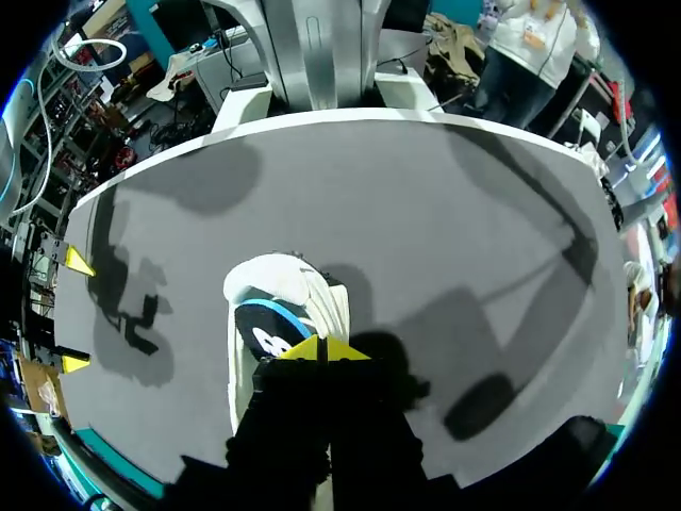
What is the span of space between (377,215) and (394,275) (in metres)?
0.071

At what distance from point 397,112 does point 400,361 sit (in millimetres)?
366

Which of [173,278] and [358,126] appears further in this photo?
[358,126]

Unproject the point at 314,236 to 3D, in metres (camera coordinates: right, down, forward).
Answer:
(-0.019, -0.018, 0.248)

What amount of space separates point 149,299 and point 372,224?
1.052 ft

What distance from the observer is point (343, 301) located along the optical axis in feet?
0.709

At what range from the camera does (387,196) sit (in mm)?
258

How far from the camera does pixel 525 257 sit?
0.220m

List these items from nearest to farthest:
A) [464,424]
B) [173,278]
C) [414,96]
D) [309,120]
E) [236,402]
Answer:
[236,402] → [464,424] → [173,278] → [309,120] → [414,96]

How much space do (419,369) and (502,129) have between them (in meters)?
0.452

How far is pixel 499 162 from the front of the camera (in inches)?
10.54

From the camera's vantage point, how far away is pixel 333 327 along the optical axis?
14.2 centimetres

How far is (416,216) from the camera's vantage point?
0.812 feet

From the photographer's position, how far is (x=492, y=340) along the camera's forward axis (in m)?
0.196

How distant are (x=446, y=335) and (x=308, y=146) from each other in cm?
29.6

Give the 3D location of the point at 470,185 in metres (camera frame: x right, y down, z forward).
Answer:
(0.191, -0.092, 0.256)

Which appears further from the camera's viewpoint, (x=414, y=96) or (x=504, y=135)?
(x=414, y=96)

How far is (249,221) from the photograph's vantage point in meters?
0.261

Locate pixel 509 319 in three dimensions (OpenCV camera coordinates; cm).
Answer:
(21.4, 8.0, 20.0)

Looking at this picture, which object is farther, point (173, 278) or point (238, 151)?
point (238, 151)

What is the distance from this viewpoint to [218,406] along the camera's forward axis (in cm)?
19.4

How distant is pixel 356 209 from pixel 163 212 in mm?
297

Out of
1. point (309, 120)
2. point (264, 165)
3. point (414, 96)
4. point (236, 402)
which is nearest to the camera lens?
point (236, 402)
